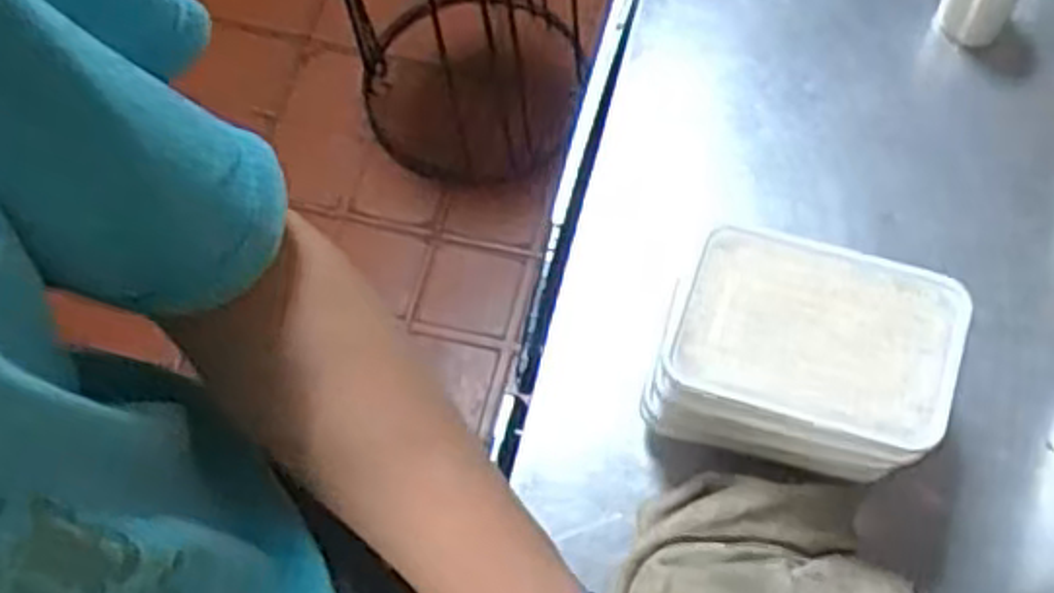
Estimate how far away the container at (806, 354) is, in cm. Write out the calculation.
Opposite edges: (666, 321), (955, 391)
Actual size ≈ 18.5 cm
Size in the image = √((955 − 666)² + (391 − 321)²) = 297 px
Focal length ≈ 1110 px
Depth = focal length × actual size ÷ size in the image = 1110 × 18.5 ÷ 297 = 69.1 cm
